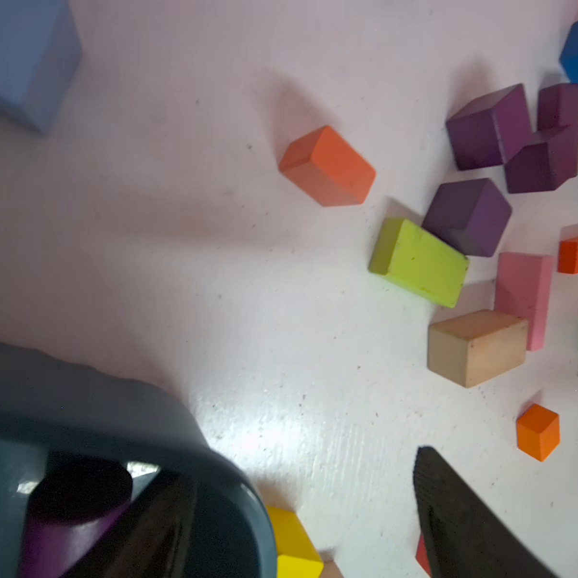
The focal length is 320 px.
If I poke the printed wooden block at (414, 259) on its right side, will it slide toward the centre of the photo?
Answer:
yes
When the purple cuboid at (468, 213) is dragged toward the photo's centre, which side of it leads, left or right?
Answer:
left
